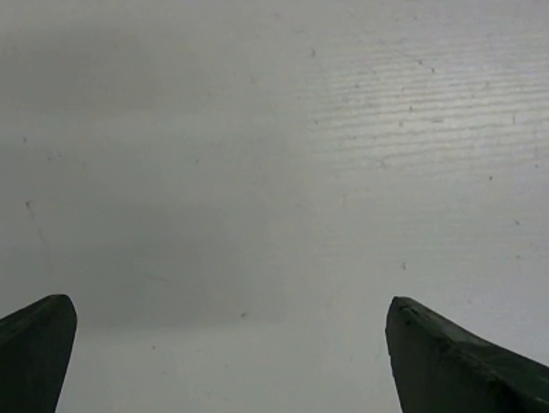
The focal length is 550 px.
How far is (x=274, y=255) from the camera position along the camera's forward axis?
0.916 feet

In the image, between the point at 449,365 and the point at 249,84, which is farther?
the point at 249,84

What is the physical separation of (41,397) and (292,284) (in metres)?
0.173

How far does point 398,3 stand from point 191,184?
0.130m

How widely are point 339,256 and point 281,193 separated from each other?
44 mm

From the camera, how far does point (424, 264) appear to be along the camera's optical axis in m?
0.282

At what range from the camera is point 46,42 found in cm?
25.8

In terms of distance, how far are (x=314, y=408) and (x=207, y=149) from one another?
0.499 feet

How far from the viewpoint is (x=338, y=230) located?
0.912 feet

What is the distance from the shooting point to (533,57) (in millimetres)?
266

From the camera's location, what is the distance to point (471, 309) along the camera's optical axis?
0.941 feet

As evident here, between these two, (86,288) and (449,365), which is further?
(86,288)

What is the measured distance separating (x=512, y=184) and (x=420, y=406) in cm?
18.7

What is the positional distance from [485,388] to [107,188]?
223 mm

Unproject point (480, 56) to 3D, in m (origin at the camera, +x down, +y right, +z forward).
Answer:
(-0.071, 0.097, 0.266)

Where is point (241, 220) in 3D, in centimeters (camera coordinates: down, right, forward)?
(0.7, -1.8, 27.6)

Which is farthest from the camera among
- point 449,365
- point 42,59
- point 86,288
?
point 86,288

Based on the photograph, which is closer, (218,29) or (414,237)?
(218,29)

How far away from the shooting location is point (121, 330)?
28.4cm

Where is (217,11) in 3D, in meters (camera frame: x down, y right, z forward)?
(-0.091, -0.028, 0.258)

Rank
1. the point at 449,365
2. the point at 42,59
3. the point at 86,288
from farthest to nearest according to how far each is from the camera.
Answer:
1. the point at 86,288
2. the point at 42,59
3. the point at 449,365

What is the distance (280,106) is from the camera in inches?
10.50

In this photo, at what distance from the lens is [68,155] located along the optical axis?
0.878 feet
